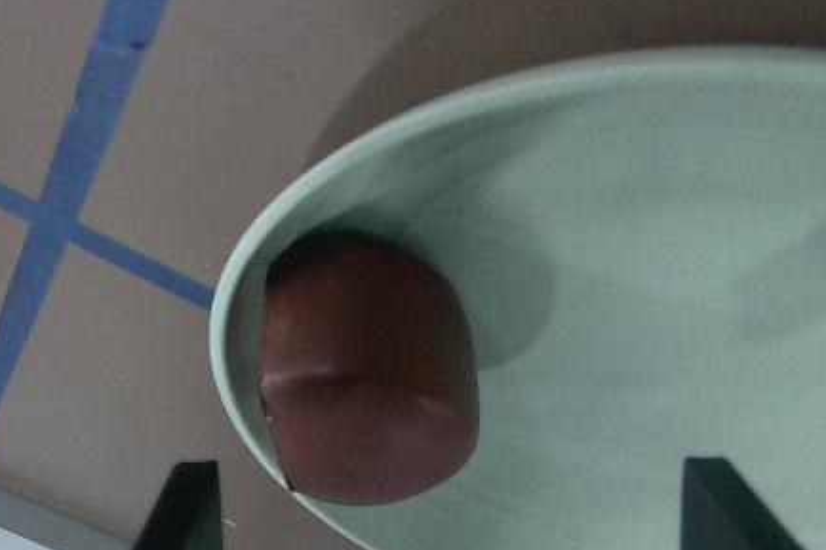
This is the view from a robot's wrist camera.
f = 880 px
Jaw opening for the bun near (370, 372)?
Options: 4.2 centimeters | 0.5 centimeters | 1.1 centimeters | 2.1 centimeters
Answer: 4.2 centimeters
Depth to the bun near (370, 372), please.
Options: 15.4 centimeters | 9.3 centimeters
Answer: 15.4 centimeters
